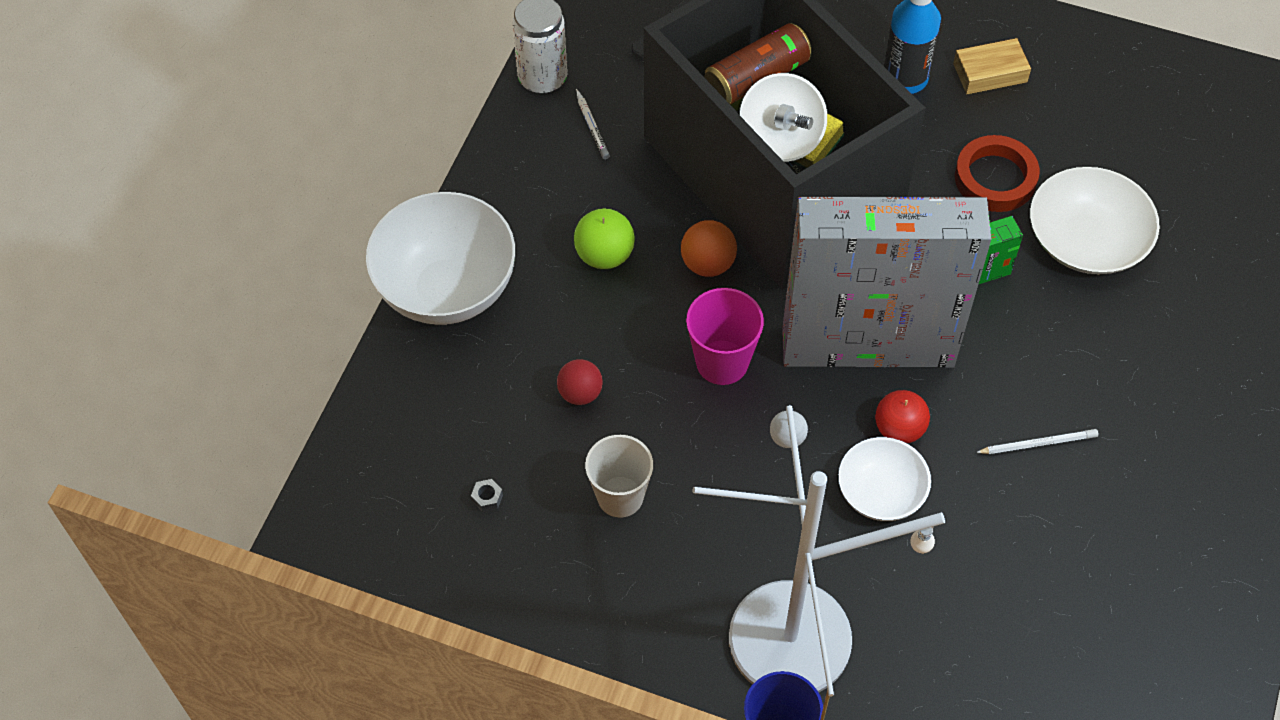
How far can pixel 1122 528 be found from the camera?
2.104 metres

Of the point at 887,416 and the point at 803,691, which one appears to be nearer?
the point at 803,691

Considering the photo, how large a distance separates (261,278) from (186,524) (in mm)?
483

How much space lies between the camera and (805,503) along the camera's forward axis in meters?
1.722

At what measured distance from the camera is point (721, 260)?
7.342ft

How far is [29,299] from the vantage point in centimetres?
314.2

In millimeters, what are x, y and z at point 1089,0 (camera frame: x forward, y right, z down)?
(3478, 872, -698)

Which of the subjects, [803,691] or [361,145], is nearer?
[803,691]

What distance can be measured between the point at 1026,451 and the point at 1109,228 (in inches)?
13.85

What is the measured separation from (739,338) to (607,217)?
0.226 metres

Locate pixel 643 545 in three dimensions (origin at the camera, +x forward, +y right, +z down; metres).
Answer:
(2.096, 0.004, 0.217)

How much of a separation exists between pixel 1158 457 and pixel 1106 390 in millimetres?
105

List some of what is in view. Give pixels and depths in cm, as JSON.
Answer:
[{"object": "box", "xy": [883, 280], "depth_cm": 204.8}]

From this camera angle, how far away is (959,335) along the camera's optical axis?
7.054 ft

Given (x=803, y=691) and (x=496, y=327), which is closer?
(x=803, y=691)

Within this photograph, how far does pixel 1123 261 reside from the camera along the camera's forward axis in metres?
2.277

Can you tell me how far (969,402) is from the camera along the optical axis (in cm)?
219.1

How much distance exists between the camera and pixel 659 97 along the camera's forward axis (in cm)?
228.3
